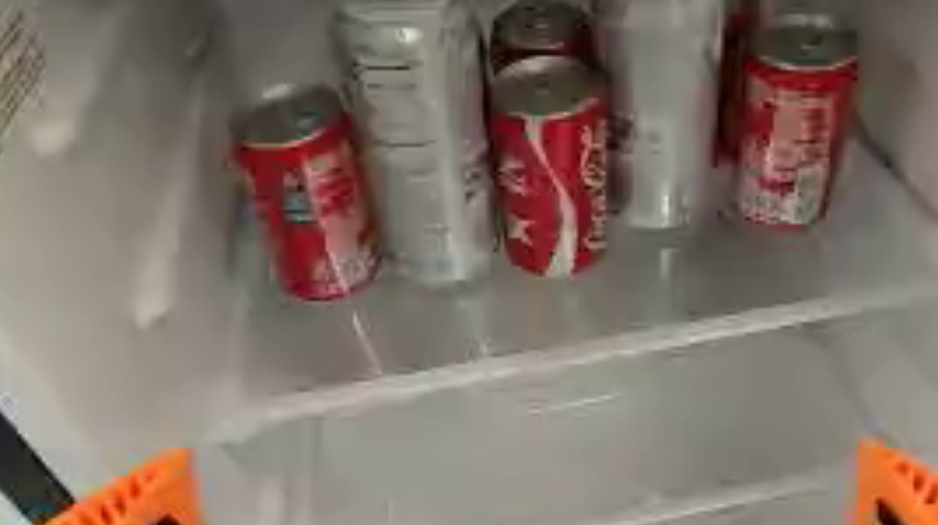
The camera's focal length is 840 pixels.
Give the true size of the outer can near (306, 194) along its longest axis.
(A) 4.3in
(B) 2.8in
(A)
To grasp the outer can near (306, 194), what opening width is needed?
(A) 1.3in
(B) 3.4in
(C) 2.1in
(C)
Need depth of the shelf near (596, 316) from the camera.
(A) 16.9in
(B) 10.4in
(C) 6.4in
(D) 3.9in
(A)
If you stretched a string from the shelf near (596, 316) straight to the outer can near (306, 194), how long would it be?
(A) 6.2in
(B) 3.0in
(C) 12.6in
(D) 25.6in
(A)
what depth is the outer can near (306, 194) at
(A) 3.6in
(B) 7.6in
(C) 15.8in
(C)
